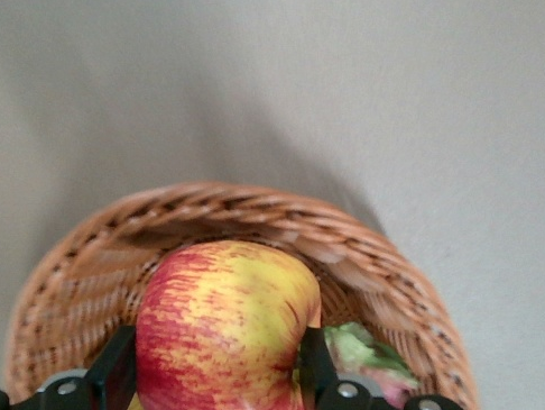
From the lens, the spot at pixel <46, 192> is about 27 cm away.
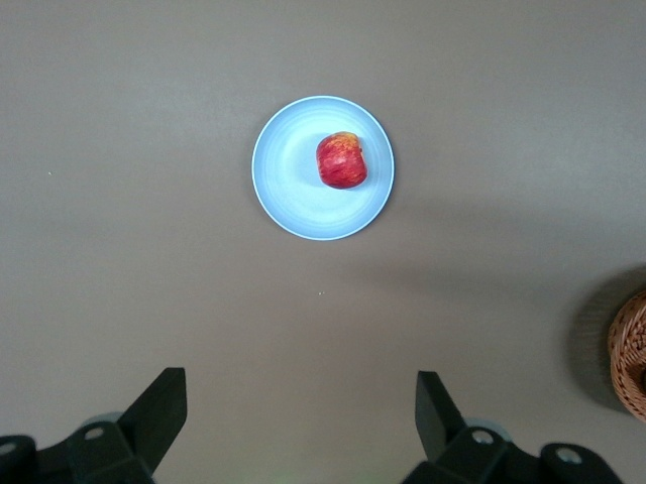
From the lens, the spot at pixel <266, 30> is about 54 cm away.
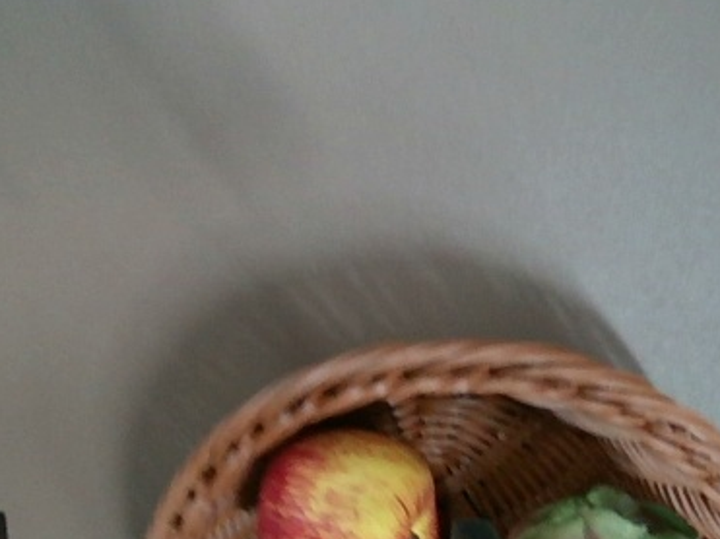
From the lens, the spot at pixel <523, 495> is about 32 cm away.
